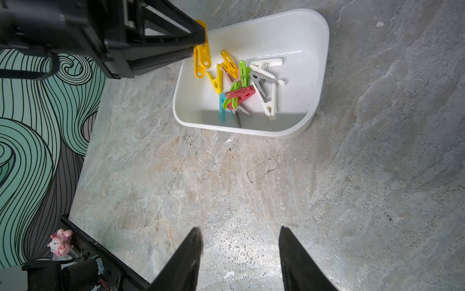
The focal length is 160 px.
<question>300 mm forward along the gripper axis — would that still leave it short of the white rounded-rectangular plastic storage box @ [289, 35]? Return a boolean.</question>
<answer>False</answer>
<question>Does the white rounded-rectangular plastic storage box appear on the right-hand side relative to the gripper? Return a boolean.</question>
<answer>True</answer>
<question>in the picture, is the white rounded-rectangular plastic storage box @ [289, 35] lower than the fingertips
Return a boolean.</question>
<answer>False.</answer>
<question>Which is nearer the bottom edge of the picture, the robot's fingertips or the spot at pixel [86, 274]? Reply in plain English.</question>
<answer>The spot at pixel [86, 274] is closer to the bottom edge than the robot's fingertips.</answer>
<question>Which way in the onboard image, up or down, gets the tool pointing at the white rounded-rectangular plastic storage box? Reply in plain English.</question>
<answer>As shown by the wrist cam, the gripper reaches the white rounded-rectangular plastic storage box in aim by moving up.</answer>
